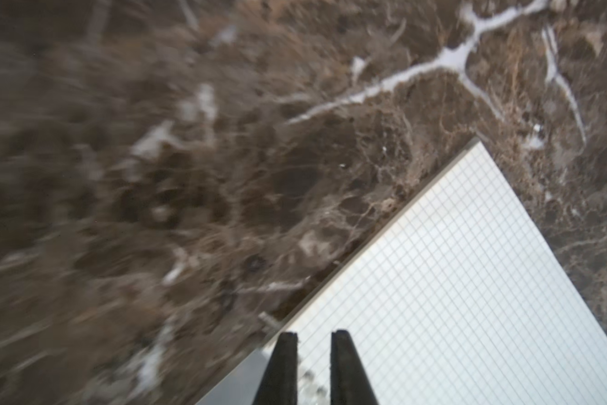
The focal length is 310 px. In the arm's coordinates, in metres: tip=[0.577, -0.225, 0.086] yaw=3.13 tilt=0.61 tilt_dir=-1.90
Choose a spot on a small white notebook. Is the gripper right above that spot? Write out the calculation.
Small white notebook: at (495, 366)
Going straight down, the gripper lands at: (289, 297)
Offset right in the image ≈ 0.117 m
Offset up in the image ≈ -0.043 m
Image right, in the arm's axes = (cos(yaw), sin(yaw)) = (cos(3.13), sin(3.13)) = (-1.000, 0.012)
Image up, in the arm's axes = (-sin(yaw), cos(yaw)) = (-0.012, -1.000)
Move = offset right * image right + offset up * image up = 0.117 * (-1.000, 0.012) + (-0.043) * (-0.012, -1.000) = (-0.116, 0.044) m
New position = tip + move = (0.577, -0.225) + (-0.116, 0.044) = (0.461, -0.181) m
Length of the move = sqrt((-0.116)^2 + 0.044^2) = 0.124 m
Lined up (within 0.02 m)? 0.124 >= 0.02, so no
